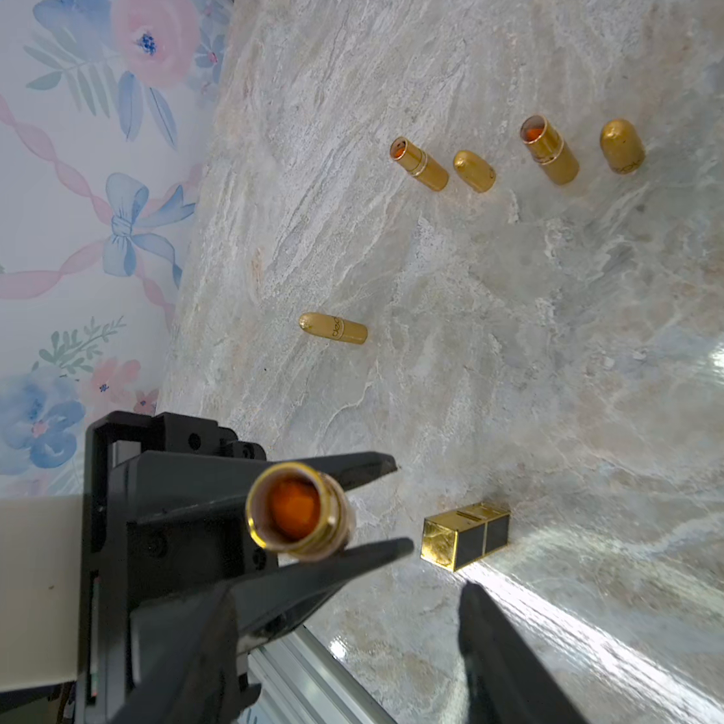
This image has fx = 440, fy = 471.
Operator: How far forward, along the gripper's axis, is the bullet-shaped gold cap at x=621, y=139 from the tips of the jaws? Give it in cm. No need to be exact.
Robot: 21
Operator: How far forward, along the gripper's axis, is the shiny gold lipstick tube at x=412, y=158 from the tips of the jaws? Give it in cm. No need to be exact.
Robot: 29
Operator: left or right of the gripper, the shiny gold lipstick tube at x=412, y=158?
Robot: right
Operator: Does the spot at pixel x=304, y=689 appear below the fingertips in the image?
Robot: yes
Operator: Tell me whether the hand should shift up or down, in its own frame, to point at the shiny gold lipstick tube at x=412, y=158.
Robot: up
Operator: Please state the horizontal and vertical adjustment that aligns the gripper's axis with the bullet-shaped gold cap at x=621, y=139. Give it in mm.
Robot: right: 151; up: 80
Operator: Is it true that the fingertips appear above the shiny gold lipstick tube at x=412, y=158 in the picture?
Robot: no
